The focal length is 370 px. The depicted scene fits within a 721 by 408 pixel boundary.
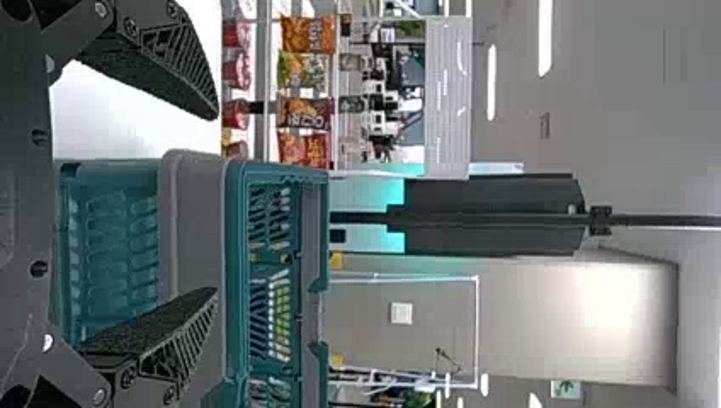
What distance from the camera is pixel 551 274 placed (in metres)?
2.093

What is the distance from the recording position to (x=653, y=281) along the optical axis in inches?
80.32

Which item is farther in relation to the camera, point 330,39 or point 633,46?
point 633,46

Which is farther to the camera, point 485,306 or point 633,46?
point 633,46

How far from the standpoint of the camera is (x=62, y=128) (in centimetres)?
38.2

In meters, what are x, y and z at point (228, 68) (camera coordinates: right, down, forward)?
(-0.536, -0.544, 1.490)

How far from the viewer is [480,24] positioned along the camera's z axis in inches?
230.66

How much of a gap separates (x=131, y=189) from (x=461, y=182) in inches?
55.17

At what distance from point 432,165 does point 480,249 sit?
40.7 cm

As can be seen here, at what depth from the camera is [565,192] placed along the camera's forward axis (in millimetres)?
1454

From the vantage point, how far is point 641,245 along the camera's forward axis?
231.4 centimetres

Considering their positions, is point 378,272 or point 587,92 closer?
point 378,272

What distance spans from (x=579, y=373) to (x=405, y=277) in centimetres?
115.2

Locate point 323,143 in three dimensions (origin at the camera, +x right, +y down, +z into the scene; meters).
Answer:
(-0.161, -0.259, 1.619)

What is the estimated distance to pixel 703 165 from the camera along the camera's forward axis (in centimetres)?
189.6

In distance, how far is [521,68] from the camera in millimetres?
4468

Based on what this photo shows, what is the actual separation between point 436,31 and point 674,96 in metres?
1.609

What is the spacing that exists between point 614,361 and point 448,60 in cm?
191.3

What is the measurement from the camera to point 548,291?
209.7 cm

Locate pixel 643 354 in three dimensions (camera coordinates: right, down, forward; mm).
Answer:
(1589, 854, 2046)

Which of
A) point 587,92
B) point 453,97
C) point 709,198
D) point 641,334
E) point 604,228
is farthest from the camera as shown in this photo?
point 587,92

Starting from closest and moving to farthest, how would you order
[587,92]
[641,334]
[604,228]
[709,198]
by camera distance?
1. [604,228]
2. [709,198]
3. [641,334]
4. [587,92]

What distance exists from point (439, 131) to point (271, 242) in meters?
1.215
